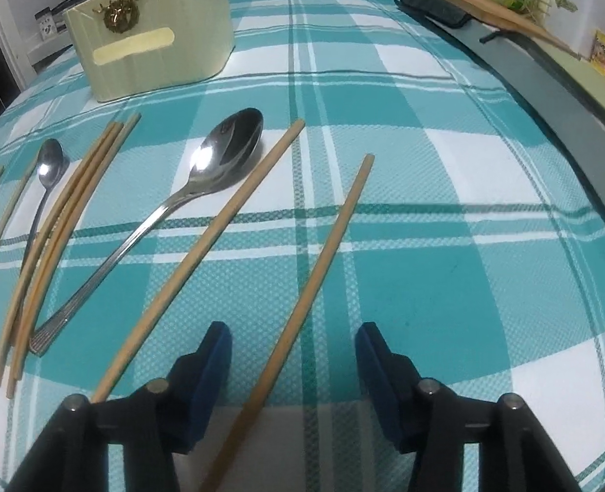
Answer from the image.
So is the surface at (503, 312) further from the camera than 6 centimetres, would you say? Yes
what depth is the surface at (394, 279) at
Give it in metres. 0.14 metres
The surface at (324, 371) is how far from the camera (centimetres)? 12 centimetres
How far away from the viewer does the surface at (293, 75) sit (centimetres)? 25 centimetres
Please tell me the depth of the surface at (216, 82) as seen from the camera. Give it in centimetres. 25 centimetres
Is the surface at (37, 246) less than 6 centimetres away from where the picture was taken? No
